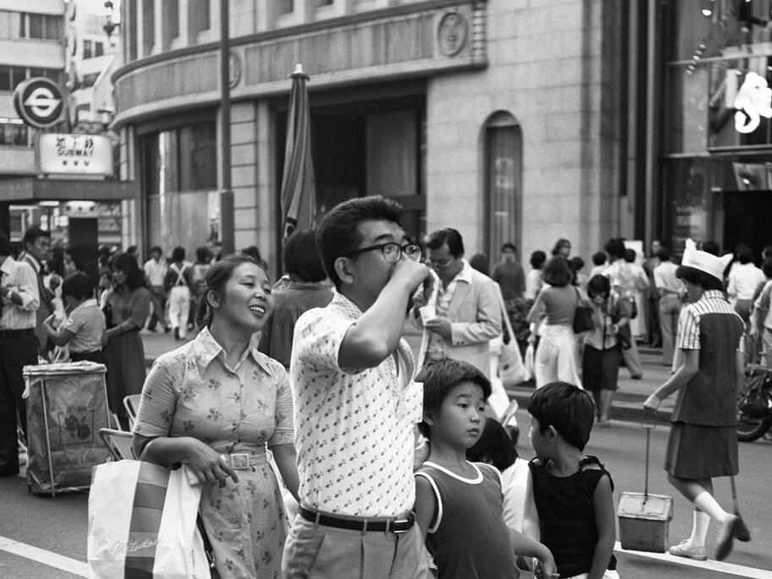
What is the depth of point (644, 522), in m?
8.438
